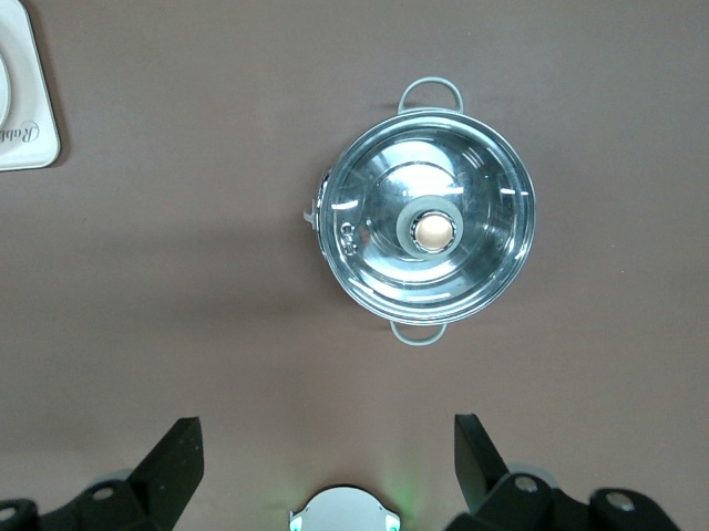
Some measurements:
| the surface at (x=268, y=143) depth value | 587 mm |
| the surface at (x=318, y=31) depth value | 550 mm |
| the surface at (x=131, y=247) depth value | 626 mm |
